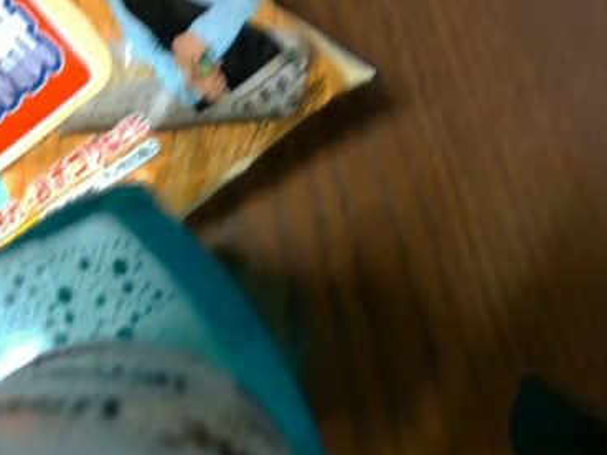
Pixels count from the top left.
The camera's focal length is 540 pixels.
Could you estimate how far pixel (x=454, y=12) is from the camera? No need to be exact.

21 cm

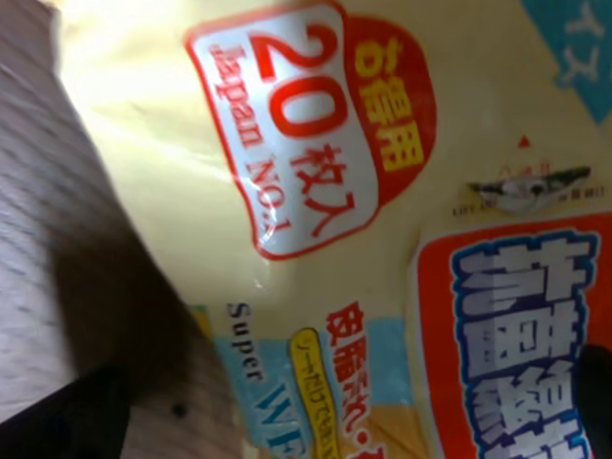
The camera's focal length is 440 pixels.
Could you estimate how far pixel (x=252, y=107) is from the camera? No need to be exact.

7 cm

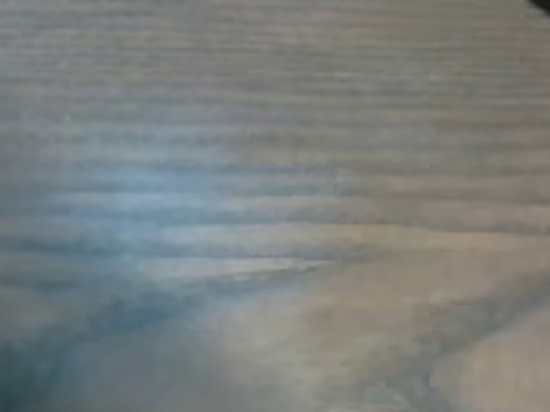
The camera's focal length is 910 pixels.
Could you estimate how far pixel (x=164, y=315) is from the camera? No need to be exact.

22 cm

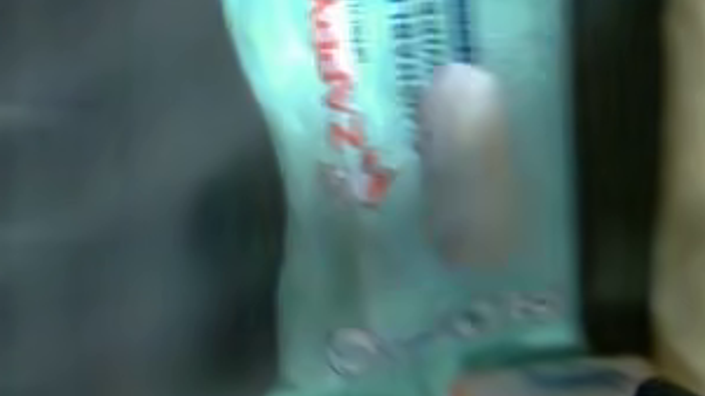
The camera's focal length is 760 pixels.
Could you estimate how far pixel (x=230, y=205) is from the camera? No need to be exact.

18 cm

